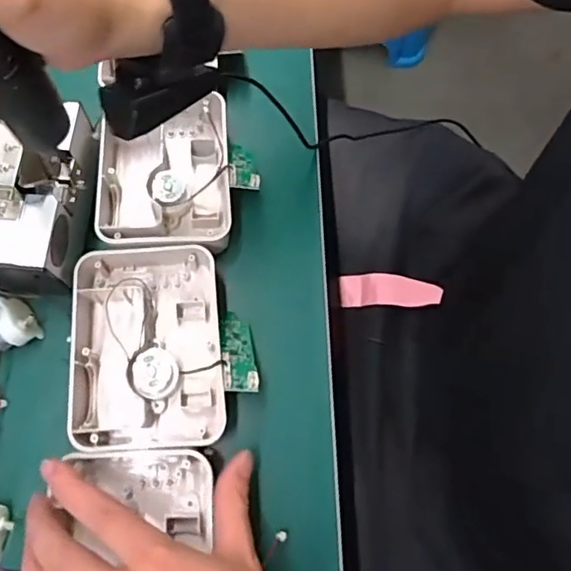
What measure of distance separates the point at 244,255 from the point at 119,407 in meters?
0.151

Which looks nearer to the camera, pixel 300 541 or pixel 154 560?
pixel 154 560

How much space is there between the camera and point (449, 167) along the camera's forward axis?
0.566m

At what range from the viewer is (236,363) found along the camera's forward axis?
37.6 cm

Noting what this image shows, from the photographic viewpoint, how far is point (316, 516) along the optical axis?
39.1 centimetres

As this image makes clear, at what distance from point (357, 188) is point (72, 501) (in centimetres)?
37.1

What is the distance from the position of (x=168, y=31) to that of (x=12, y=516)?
0.319 metres

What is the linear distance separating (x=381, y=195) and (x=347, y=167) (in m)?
0.044

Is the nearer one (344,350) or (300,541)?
(300,541)

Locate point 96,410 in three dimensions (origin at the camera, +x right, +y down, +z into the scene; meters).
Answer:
(-0.131, 0.082, 0.379)

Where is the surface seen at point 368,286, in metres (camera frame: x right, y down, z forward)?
(0.076, -0.005, 0.554)

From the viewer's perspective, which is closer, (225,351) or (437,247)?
(225,351)

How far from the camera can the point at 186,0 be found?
22.8 cm

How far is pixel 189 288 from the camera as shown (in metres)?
0.409

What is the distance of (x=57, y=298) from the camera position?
402 millimetres

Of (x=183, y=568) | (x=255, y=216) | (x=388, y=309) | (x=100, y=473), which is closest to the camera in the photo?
(x=183, y=568)

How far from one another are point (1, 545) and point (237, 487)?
16.1 cm

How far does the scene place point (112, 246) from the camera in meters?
0.375

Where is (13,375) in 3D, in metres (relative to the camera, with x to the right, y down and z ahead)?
(-0.198, 0.063, 0.387)

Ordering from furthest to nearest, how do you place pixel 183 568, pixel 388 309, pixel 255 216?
1. pixel 388 309
2. pixel 255 216
3. pixel 183 568

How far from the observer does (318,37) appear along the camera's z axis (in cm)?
30.6

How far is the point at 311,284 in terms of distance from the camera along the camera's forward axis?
459 millimetres

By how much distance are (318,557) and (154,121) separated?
0.280 m
